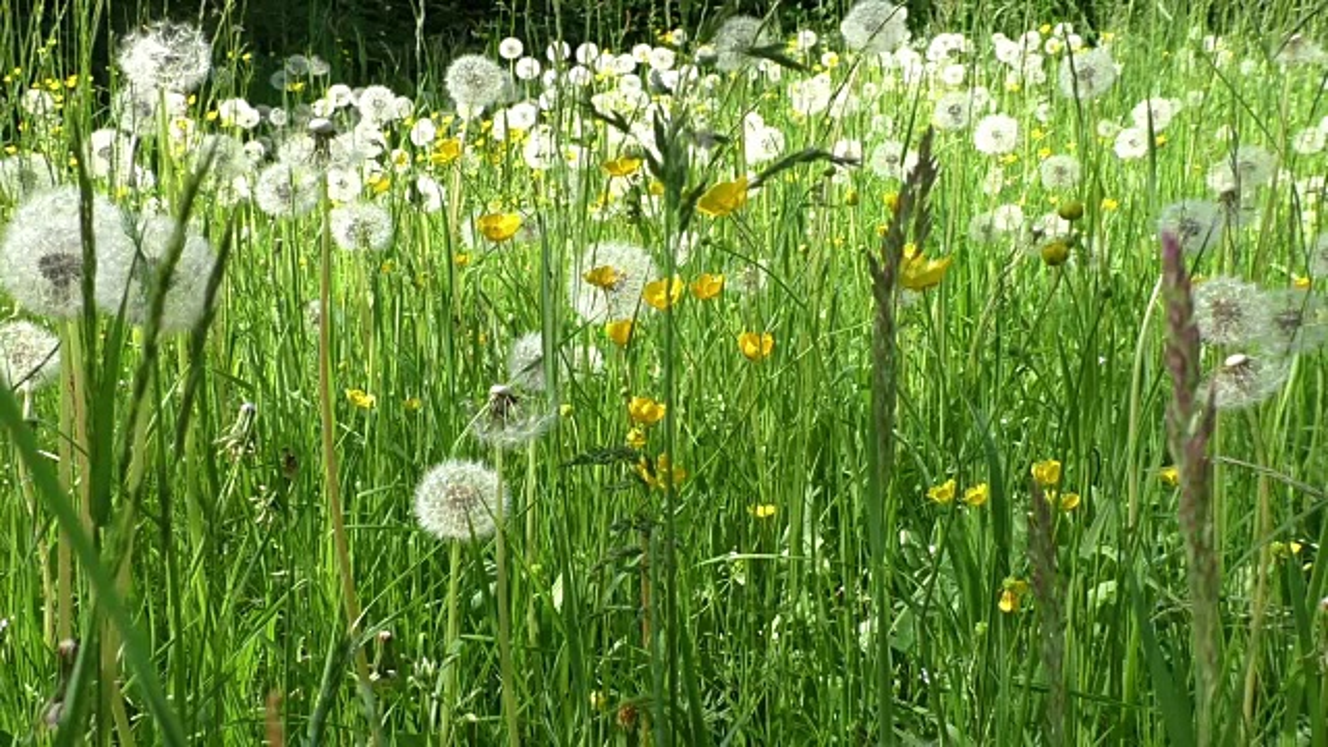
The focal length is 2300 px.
the dandelion seed seen at 1246,380 actual length (metres)	0.042
the white dandelion puffball seen at 150,268 aperture needed (metres)	0.048
width of the dandelion seed head seen at 167,57 (metres)	0.051
depth reading for the white dandelion puffball seen at 150,268 (metres)	0.894
the dandelion seed seen at 1246,380 z-depth (metres)	1.109
